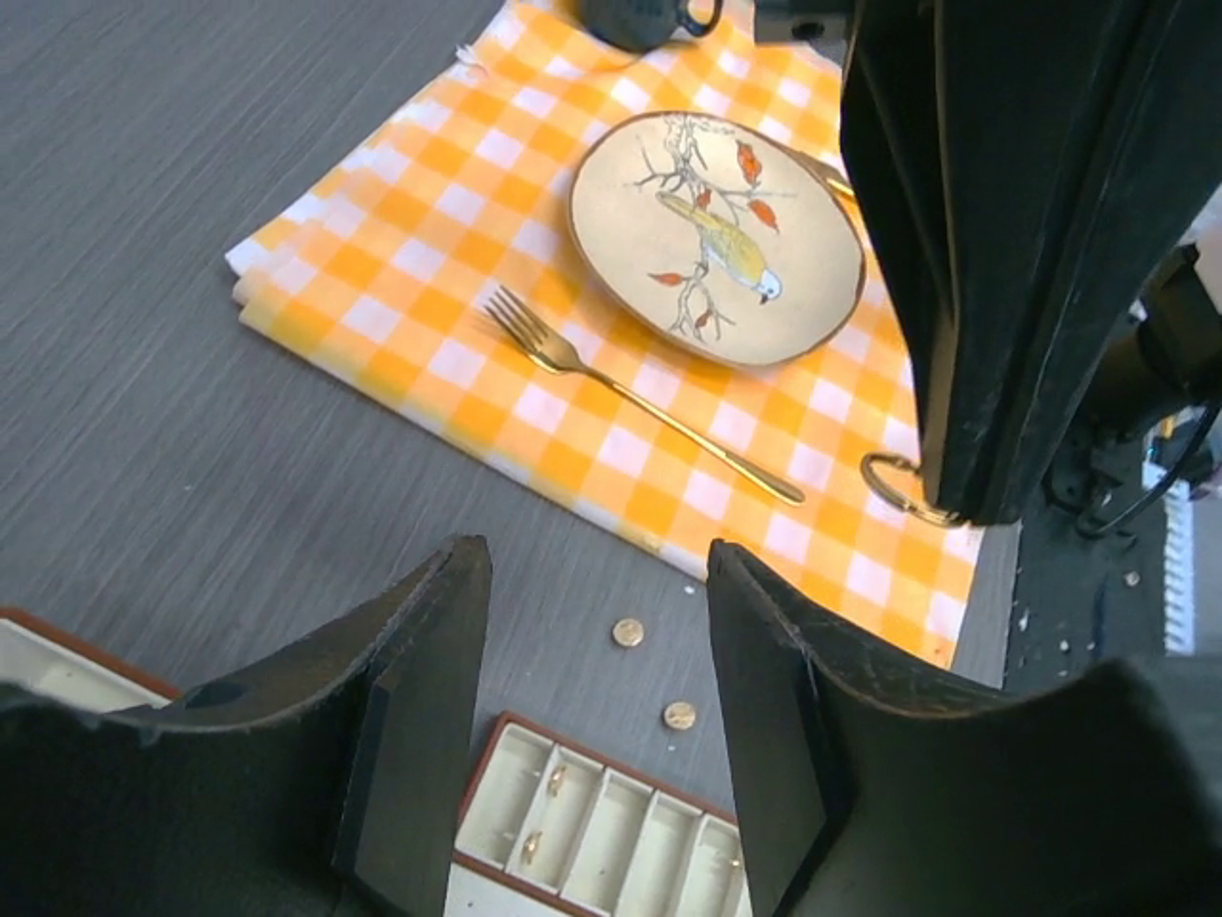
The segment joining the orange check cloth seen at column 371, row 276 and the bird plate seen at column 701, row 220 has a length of 21.5 cm.
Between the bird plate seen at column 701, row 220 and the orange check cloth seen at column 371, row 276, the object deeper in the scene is the bird plate.
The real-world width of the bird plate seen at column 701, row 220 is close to 19.4 cm.
